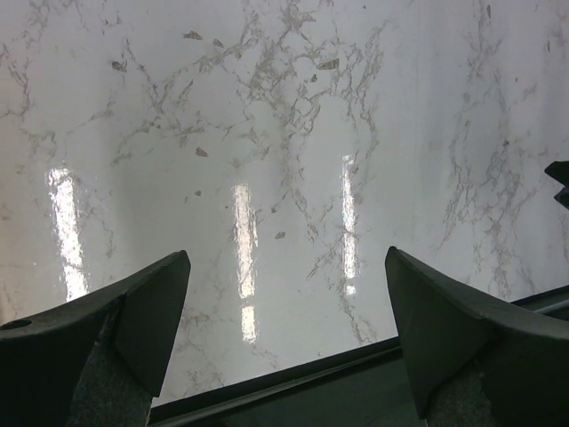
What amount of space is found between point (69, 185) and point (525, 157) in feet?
1.772

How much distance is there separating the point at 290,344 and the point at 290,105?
233 millimetres

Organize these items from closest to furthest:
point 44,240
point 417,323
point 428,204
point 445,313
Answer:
point 445,313 < point 417,323 < point 44,240 < point 428,204

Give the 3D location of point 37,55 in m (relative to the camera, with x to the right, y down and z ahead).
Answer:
(-0.171, -0.108, 0.234)

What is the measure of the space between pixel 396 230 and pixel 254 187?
0.577 feet

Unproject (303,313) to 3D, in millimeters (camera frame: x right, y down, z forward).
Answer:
(14, 100, 353)

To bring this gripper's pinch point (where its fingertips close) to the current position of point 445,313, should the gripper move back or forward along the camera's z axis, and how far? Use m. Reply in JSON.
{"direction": "back", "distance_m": 0.057}

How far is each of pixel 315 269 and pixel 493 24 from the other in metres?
0.369

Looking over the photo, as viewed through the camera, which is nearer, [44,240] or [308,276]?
[44,240]

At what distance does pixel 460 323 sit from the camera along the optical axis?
0.085 meters

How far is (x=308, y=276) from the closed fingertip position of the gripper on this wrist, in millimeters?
206

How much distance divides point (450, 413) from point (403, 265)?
49mm

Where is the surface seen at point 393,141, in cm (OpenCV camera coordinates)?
(11.2, -7.8, 37.4)

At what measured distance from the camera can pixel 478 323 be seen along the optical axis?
7.6cm

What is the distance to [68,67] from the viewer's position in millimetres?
242

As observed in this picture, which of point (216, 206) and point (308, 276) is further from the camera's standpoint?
point (308, 276)

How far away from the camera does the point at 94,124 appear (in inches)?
9.98

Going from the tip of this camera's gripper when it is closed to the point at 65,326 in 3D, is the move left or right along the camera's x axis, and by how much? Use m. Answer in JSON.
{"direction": "left", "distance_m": 0.045}

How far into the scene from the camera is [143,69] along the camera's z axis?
263 millimetres

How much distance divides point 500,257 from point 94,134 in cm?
50.6

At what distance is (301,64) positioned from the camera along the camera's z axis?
31.8cm

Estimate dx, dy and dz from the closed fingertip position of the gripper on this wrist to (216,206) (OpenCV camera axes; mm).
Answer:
(-61, -26, 151)

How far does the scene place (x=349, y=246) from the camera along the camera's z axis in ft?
1.204

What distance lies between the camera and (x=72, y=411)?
72mm

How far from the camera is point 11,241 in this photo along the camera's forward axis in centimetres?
24.1

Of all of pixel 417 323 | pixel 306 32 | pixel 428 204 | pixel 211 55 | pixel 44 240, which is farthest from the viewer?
pixel 428 204

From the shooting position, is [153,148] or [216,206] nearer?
[153,148]
